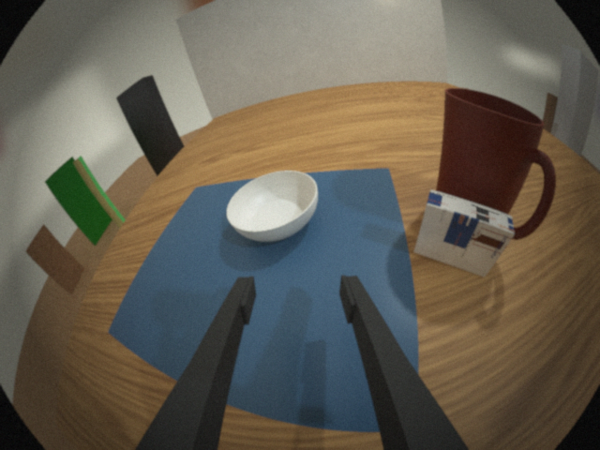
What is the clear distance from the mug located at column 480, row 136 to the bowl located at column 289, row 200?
0.11 m
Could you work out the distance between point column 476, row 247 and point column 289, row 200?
0.19 m
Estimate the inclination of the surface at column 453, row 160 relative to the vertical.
2°
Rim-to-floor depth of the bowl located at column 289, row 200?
0.03 m
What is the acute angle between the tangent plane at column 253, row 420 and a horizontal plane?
0°
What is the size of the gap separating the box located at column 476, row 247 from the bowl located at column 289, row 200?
0.09 m
